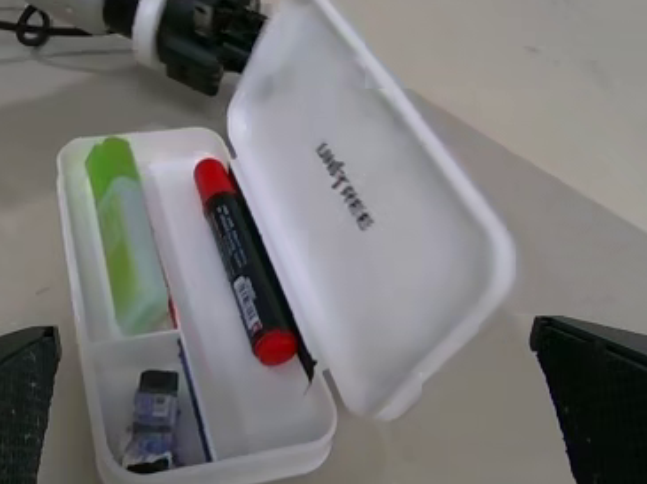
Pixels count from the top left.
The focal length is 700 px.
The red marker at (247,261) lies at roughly 292 mm from the camera.
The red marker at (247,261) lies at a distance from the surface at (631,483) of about 224 mm.
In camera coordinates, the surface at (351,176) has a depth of 259 mm.
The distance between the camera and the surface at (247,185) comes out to 324 mm.
